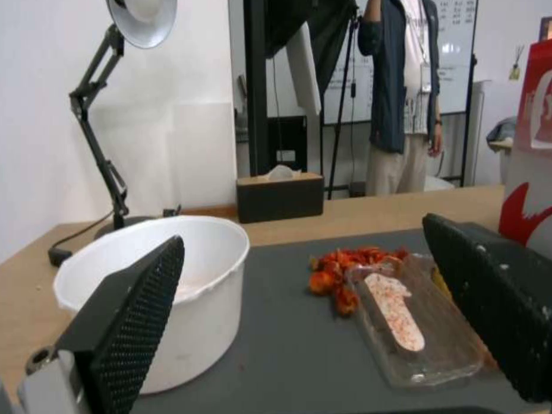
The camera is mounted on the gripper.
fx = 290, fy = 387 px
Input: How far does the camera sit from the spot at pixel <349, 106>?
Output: About 2757 millimeters.
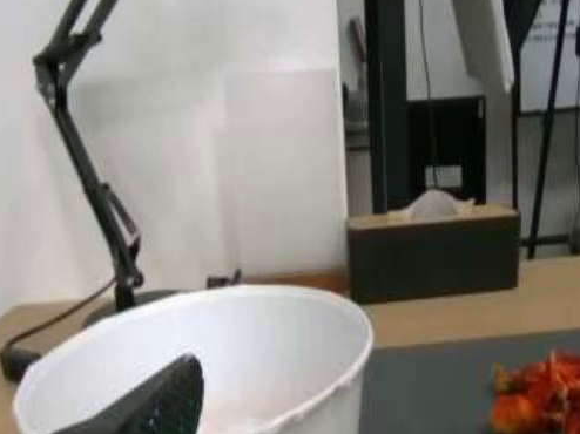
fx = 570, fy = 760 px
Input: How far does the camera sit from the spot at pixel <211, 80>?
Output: About 839 millimeters.
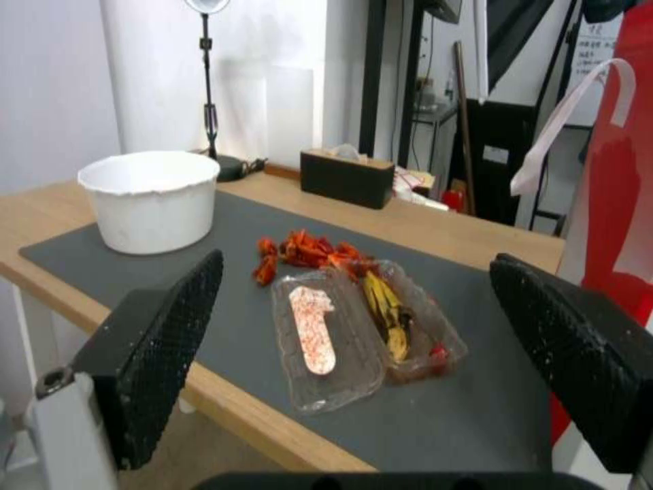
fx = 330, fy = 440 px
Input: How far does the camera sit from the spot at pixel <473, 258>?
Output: About 646 millimeters.
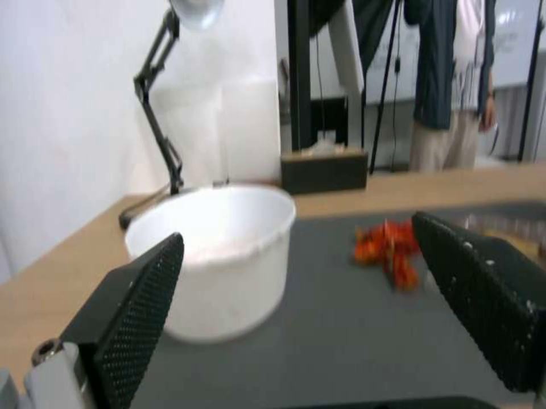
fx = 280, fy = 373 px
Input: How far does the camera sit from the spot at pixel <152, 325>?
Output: About 93 millimeters.
